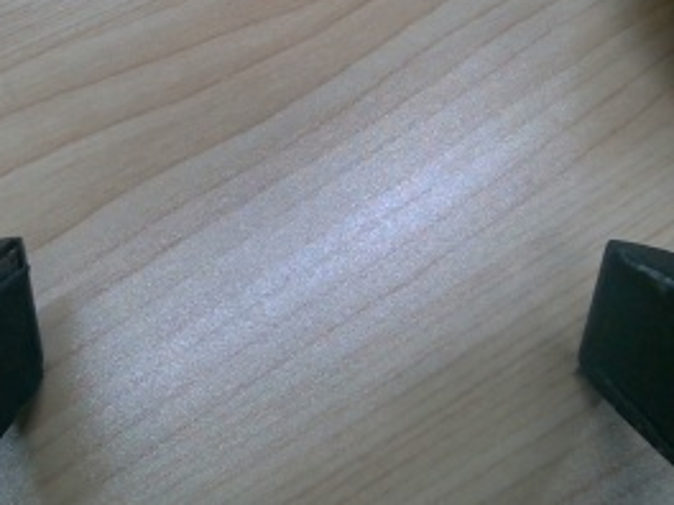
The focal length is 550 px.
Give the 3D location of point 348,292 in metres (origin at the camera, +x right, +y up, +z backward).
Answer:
(0.002, -0.008, -0.109)

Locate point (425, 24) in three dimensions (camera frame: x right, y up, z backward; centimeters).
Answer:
(2.1, 5.5, -13.8)

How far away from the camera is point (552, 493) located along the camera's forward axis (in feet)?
0.327

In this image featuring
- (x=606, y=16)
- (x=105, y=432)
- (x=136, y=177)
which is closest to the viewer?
(x=105, y=432)

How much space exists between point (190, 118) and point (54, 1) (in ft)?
0.158

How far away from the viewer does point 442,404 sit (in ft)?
0.338

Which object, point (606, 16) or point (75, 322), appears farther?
point (606, 16)

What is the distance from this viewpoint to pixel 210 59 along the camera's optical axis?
0.413 ft

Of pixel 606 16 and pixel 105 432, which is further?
pixel 606 16

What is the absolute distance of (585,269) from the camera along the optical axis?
11.9 cm

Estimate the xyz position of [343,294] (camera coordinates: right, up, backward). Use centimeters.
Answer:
(0.1, -0.8, -10.9)

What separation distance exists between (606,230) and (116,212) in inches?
4.02

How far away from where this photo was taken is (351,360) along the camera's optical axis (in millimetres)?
104

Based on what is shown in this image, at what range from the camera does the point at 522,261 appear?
117 millimetres

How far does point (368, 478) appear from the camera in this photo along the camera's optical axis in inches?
3.77

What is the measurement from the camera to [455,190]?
0.122m

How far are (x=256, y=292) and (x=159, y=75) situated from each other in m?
0.056

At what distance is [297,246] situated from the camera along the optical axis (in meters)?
0.111

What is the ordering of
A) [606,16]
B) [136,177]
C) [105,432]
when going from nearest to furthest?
[105,432], [136,177], [606,16]

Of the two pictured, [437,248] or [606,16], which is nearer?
[437,248]

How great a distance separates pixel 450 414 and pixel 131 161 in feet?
0.265

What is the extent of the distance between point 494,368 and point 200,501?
0.059m

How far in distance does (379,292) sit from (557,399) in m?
0.038
